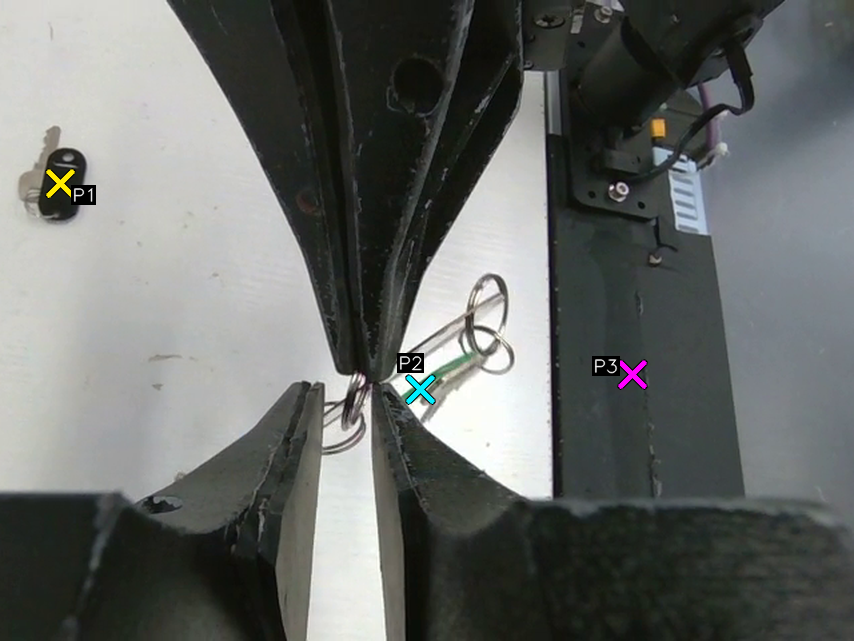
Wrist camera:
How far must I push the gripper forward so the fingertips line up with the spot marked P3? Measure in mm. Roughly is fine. Around 136 mm.
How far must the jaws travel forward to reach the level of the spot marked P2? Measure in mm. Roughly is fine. Around 110 mm.
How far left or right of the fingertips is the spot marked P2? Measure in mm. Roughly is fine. Right 43 mm.
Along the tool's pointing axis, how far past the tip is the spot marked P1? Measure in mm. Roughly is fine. Around 195 mm.
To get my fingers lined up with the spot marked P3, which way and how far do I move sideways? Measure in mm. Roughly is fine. Right 186 mm.
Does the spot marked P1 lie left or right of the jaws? Left.
